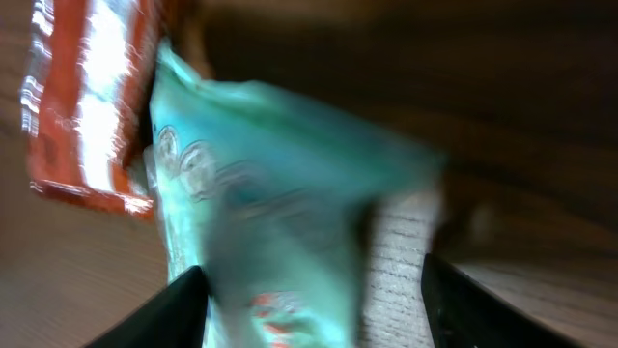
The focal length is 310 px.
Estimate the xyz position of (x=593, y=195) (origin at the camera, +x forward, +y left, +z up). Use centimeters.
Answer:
(7.8, -7.2, -0.6)

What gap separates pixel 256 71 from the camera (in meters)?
0.103

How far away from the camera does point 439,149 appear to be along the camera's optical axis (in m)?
0.089

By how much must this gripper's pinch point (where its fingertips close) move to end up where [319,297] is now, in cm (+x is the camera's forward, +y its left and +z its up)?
(0.1, -0.4, -0.3)

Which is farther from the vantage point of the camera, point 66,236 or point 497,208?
point 66,236

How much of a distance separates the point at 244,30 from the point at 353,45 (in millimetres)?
37

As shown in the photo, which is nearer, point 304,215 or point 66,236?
point 304,215

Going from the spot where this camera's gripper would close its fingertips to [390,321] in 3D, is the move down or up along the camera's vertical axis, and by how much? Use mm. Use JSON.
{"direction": "down", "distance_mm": 19}

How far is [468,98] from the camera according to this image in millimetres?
82

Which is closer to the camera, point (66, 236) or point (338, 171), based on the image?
point (338, 171)

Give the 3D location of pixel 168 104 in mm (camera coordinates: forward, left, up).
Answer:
(98, 43, 21)

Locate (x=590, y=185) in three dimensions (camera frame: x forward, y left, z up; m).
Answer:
(0.078, -0.071, -0.003)

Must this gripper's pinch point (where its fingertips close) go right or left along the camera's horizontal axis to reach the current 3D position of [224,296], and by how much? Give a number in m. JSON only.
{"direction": "left", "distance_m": 0.024}

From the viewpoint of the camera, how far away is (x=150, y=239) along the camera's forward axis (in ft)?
0.501

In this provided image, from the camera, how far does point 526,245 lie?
0.088m

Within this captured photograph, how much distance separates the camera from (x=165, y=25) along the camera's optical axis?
110mm

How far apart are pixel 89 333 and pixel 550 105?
0.280 m

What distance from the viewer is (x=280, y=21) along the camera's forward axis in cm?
9.6

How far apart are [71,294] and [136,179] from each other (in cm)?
13.4

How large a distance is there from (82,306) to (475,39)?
0.849 ft

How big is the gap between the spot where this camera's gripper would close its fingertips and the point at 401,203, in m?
0.039

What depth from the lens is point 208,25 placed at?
105 mm

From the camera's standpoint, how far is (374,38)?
0.087 m

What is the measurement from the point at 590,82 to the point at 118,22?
5.50 inches

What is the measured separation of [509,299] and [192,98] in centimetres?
11.4
